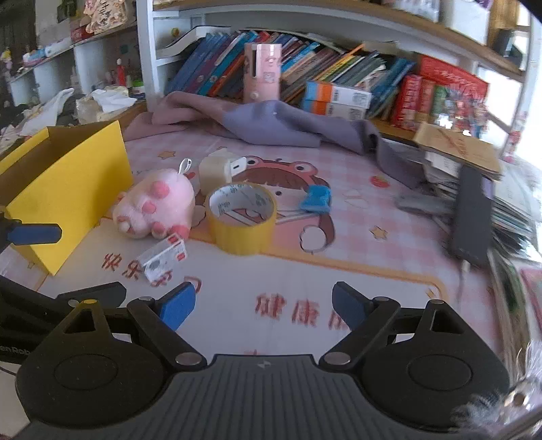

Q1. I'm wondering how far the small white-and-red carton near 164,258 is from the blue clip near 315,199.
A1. around 206 mm

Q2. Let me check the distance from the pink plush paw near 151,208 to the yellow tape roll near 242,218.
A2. around 119 mm

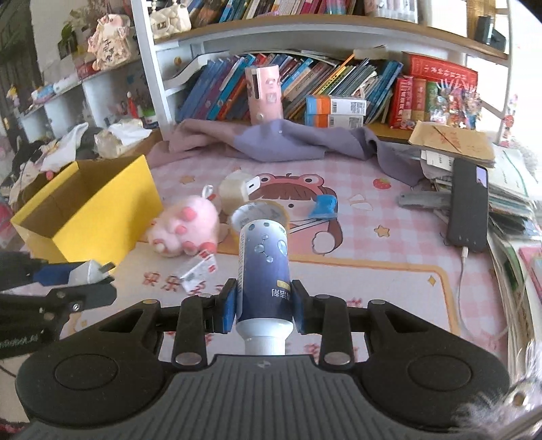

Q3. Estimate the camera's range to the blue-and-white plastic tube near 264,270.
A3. around 128 mm

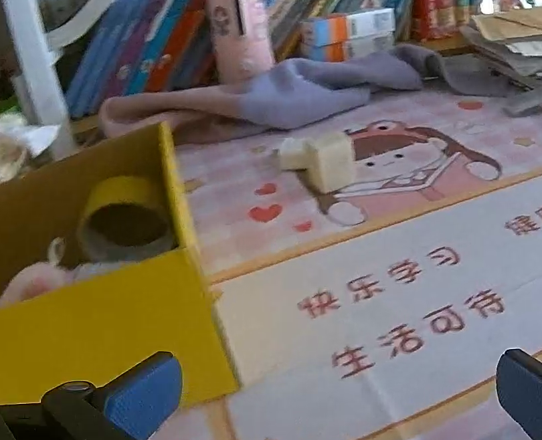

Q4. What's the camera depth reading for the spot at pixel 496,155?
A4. around 517 mm

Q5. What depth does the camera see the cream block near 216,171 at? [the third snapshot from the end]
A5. around 332 mm

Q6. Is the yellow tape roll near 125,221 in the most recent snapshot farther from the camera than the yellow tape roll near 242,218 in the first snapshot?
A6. yes

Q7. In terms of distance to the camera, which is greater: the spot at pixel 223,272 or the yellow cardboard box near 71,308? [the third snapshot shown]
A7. the spot at pixel 223,272

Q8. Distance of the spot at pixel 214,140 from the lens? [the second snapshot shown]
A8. around 576 mm

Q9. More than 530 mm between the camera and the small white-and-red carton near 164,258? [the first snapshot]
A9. no

